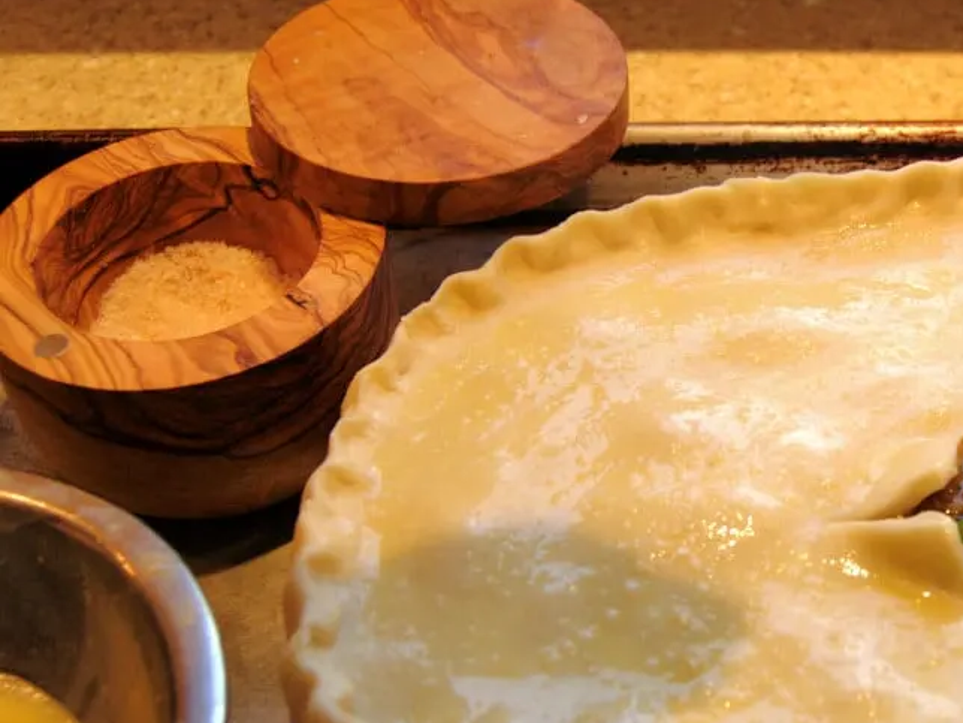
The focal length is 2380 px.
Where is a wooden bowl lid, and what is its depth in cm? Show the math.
Position in the image: (440, 101)
Opposite edges: (250, 113), (627, 86)
Size in the image = √((627 − 250)² + (113 − 86)²) = 378 px
Physical size ≈ 9.3 cm
Distance = focal length × physical size ÷ size in the image = 2380 × 9.3 ÷ 378 = 58.6 cm
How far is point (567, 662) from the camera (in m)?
0.473
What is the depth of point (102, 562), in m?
0.478
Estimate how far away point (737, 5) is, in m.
0.722
